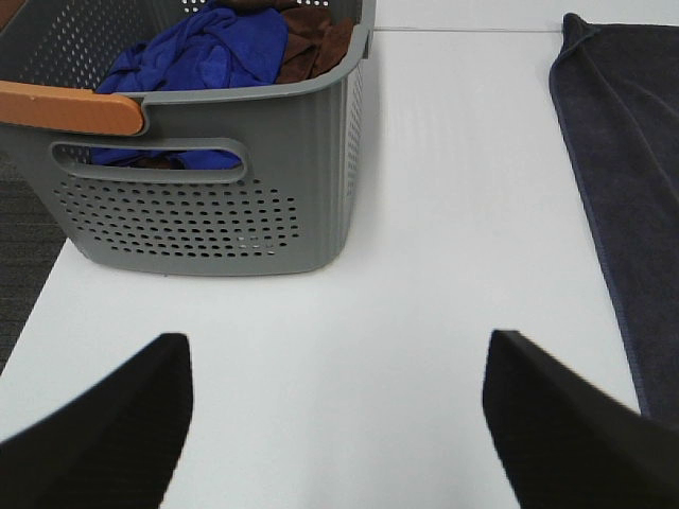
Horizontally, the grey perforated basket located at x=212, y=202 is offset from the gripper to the left.
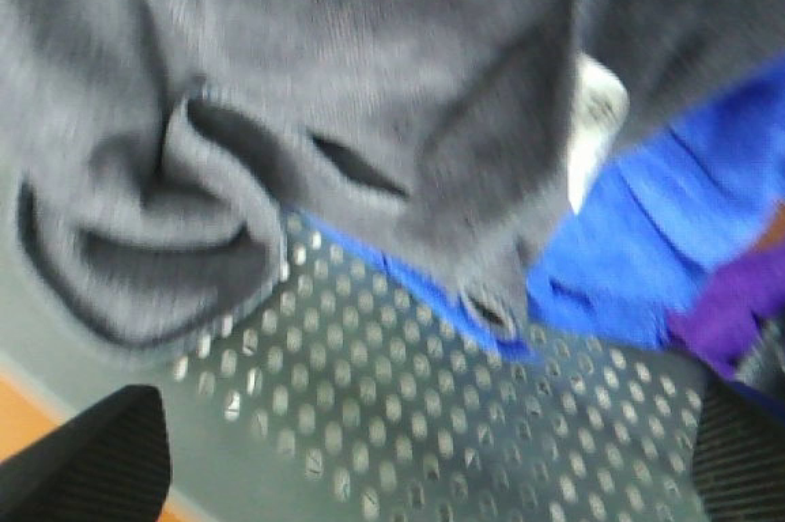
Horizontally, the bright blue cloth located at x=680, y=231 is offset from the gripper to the right.
